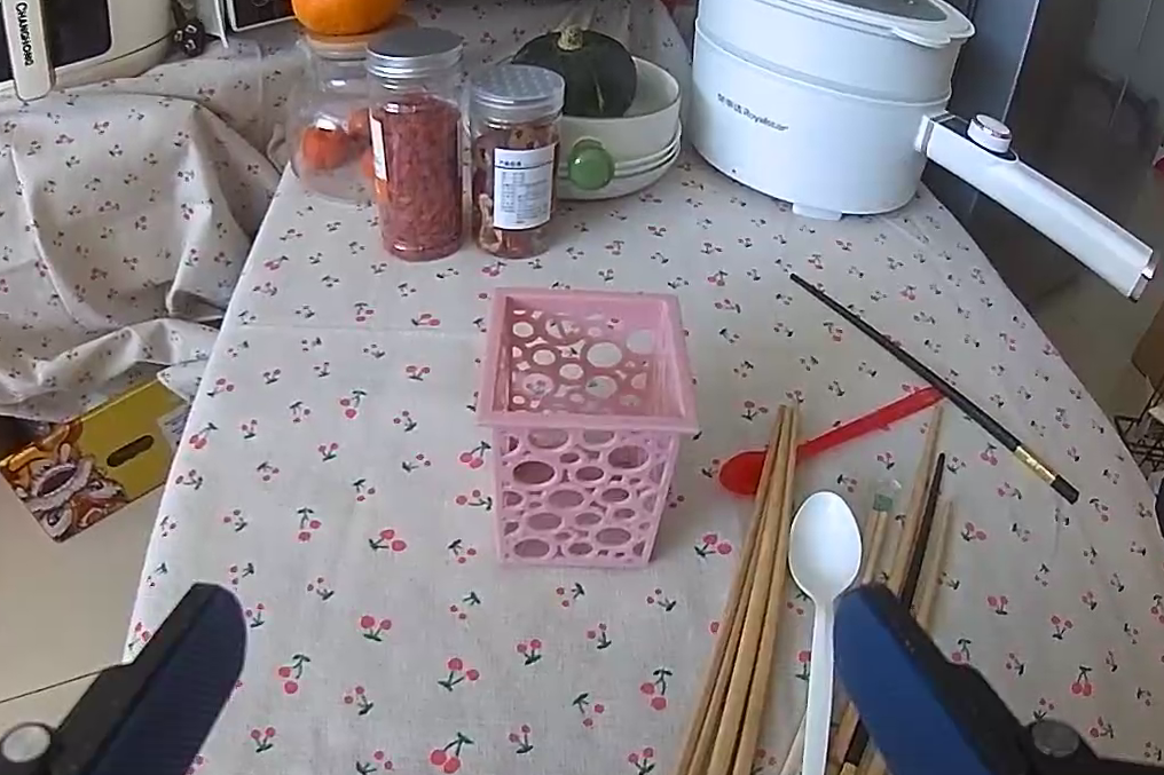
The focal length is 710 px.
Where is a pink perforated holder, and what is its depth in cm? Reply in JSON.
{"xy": [589, 388], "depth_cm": 31.9}
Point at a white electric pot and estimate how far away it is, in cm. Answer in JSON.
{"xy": [818, 99], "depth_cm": 44.4}
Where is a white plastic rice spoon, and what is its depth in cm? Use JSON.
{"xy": [825, 532], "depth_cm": 30.9}
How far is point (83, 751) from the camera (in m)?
0.062
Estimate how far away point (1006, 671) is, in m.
0.260
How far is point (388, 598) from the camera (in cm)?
29.5
